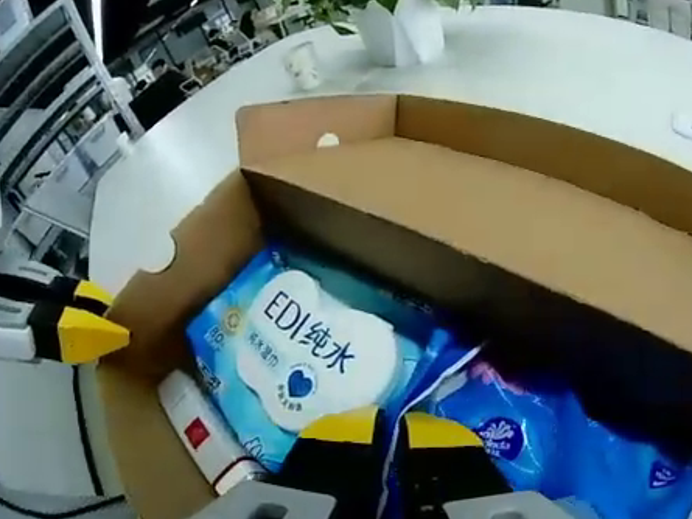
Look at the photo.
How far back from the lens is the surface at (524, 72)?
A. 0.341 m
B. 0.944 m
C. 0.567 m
A
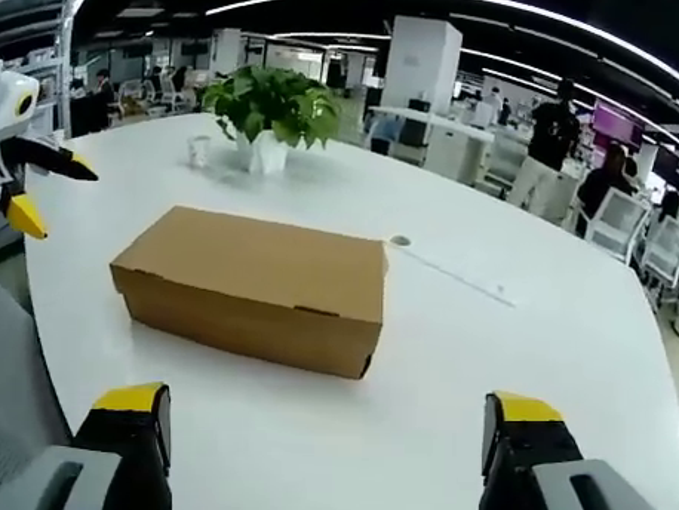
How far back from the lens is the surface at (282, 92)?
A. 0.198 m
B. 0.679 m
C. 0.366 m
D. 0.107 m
B
